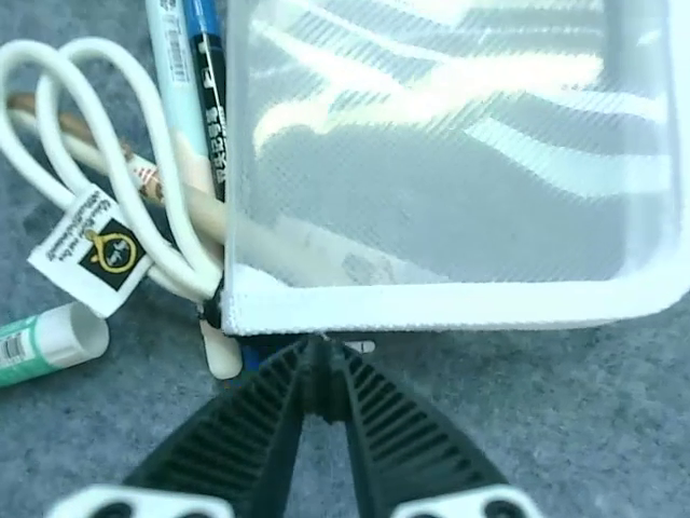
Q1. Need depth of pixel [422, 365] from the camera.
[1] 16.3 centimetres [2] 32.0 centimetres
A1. [1]

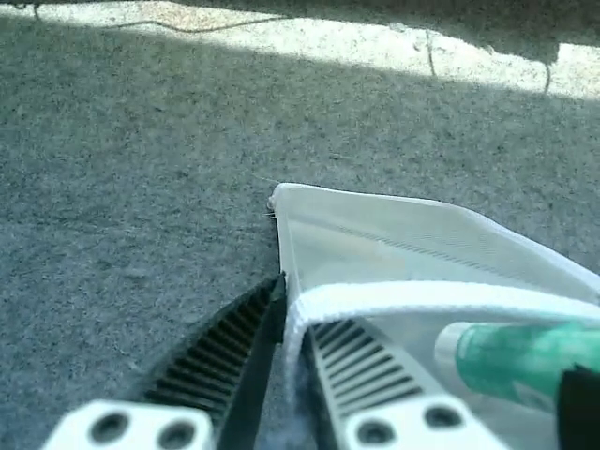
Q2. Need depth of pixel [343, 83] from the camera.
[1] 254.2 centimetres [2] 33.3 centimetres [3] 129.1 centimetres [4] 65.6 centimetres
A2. [2]

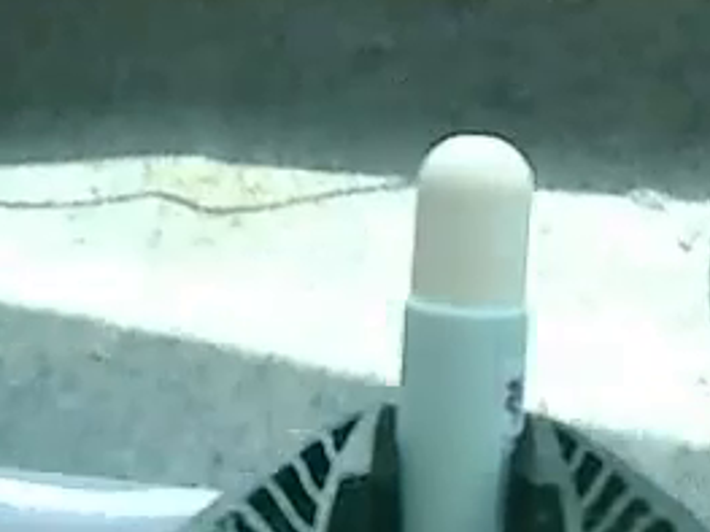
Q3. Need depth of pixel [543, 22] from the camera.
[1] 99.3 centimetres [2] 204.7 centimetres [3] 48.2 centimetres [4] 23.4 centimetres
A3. [3]

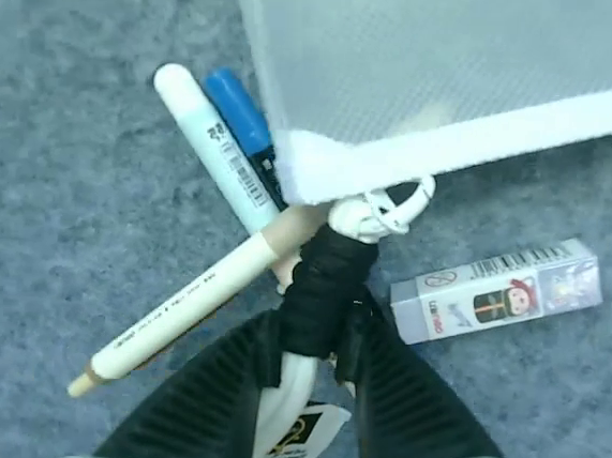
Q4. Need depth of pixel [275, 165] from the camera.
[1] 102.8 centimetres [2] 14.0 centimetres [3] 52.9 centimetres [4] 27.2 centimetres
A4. [2]

